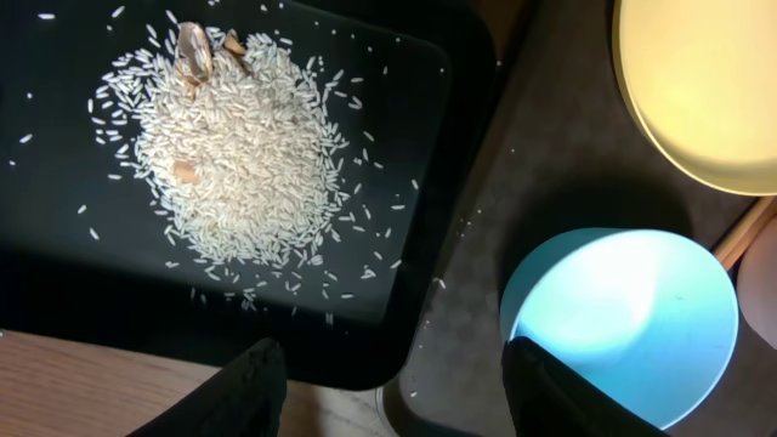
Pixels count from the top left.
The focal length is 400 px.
[request] What is the lateral distance, with direction, from the gripper tips to the black tray seen at x=92, y=291 in inches? Number only. Positive means right.
[reply] -6.4
[request] How far is the light blue bowl seen at x=619, y=298 from where the picture was taken in inches? Number only.
[reply] 9.4
[request] Is the light blue bowl seen at x=619, y=298 to the gripper's left or to its right?
[reply] right
[request] How far does the hand need to go straight ahead to be even with the black tray seen at x=92, y=291 in inches? Number only.
[reply] 4.0
